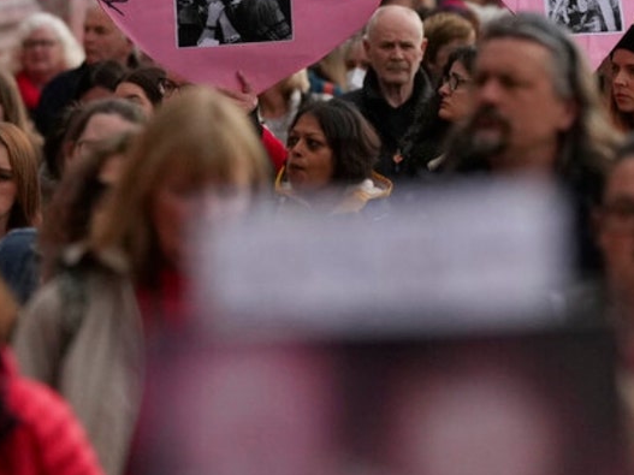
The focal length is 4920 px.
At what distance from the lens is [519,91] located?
9.60 m

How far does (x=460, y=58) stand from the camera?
1687cm

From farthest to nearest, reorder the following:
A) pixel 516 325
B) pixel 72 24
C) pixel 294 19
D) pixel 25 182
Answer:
pixel 72 24
pixel 294 19
pixel 25 182
pixel 516 325

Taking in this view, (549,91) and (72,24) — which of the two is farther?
(72,24)

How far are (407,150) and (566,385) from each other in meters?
10.6

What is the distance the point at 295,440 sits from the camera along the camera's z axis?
19.1 feet

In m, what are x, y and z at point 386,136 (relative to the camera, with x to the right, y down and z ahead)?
(0.26, -0.38, 18.45)

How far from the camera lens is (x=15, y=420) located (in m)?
8.12

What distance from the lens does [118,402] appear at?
9.08 meters

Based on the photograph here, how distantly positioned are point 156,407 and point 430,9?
2236 centimetres

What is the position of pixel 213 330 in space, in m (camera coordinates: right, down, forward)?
(-0.12, 0.11, 5.87)

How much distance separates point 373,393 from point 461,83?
10958 mm

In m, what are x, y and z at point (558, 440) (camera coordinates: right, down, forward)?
(0.28, 0.23, 5.64)

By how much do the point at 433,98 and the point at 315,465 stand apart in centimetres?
1244

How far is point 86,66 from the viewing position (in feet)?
69.6

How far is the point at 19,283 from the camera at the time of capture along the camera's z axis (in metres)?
11.6

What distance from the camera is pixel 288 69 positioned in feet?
54.8

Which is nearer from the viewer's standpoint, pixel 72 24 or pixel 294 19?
pixel 294 19

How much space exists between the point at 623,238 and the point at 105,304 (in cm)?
104

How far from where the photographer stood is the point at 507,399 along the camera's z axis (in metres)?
5.67

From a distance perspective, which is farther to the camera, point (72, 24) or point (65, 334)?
point (72, 24)

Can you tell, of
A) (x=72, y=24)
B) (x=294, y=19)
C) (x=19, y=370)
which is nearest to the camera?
(x=19, y=370)

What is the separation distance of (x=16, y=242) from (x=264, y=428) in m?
6.12
